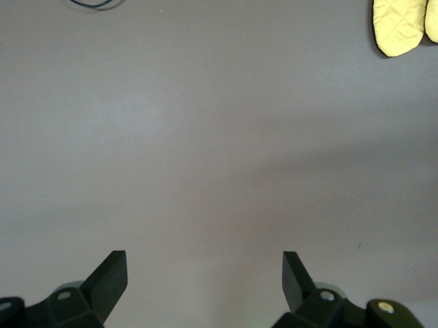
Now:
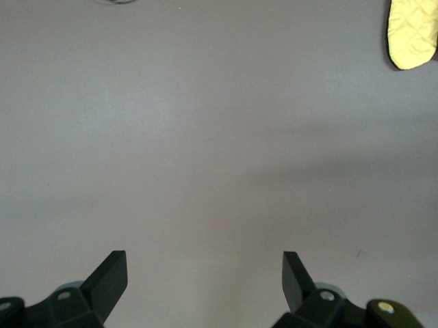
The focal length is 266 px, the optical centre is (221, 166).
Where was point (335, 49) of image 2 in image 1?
[321, 41]
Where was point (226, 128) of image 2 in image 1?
[217, 127]
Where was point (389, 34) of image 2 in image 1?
[374, 22]
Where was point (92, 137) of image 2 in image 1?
[83, 146]
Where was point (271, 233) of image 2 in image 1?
[270, 230]
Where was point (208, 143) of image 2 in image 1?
[200, 144]
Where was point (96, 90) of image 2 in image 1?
[84, 99]
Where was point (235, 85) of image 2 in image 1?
[222, 84]
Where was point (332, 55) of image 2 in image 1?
[318, 46]
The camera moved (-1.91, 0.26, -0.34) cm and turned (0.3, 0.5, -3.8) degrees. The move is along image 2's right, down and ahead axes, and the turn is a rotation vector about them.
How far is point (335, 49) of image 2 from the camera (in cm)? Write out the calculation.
In image 1: (321, 41)
Lens distortion: small
Corrected for the turn = (321, 41) rotated by (-0.3, -0.5, 3.8) degrees = (326, 50)
Parallax in x = 326 - 335 = -9 px, too small to triangulate
Estimated depth ≈ 54.7 cm
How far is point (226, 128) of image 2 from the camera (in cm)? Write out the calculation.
In image 1: (217, 127)
Lens distortion: small
Corrected for the turn = (217, 127) rotated by (-0.3, -0.5, 3.8) degrees = (217, 128)
Parallax in x = 217 - 226 = -9 px, too small to triangulate
Estimated depth ≈ 58.1 cm
